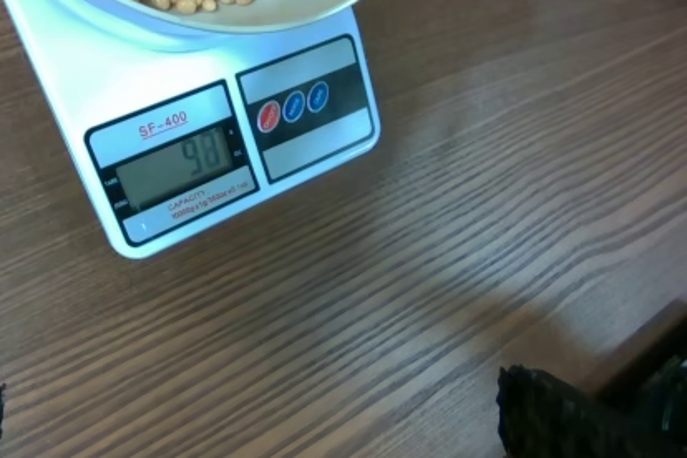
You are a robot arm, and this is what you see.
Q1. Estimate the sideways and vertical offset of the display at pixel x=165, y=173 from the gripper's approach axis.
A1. left by 4.4 centimetres, then down by 2.3 centimetres

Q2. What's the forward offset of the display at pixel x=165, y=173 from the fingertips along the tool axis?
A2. 15.0 centimetres

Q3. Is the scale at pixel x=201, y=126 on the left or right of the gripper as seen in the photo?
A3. left

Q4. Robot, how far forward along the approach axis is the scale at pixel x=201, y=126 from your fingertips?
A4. 16.2 centimetres

